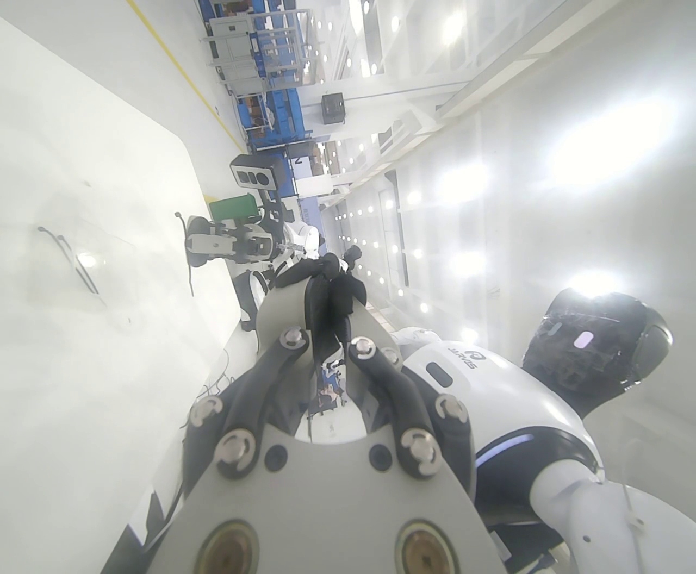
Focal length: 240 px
Query: Would you say the spot at <140, 176> sits under 90 centimeters away from the camera?
A: Yes B: No
Result: A
Query: Which one is closer to the lens, the spot at <296, 507> or the spot at <576, 431>, in this image?
A: the spot at <576, 431> B: the spot at <296, 507>
Result: B
Query: How far do you reckon the spot at <194, 176> is from the spot at <94, 39>?
A: 88.5 centimeters B: 166.0 centimeters C: 47.2 centimeters D: 311.3 centimeters
Result: B
Query: Could you estimate how far the spot at <236, 411> is from the camera?
A: 1.4 centimeters B: 6.8 centimeters C: 3.1 centimeters
Result: B
Query: how far away is the spot at <94, 39> from the camera in this shot
A: 144.7 centimeters B: 238.9 centimeters
Result: A
Query: From this vantage point, how far off is the spot at <162, 67>?
A: 428.5 centimeters B: 227.0 centimeters
Result: B
Query: Quick one: depth of the spot at <194, 176>?
A: 524.1 centimeters B: 143.5 centimeters C: 274.3 centimeters D: 75.1 centimeters
Result: D
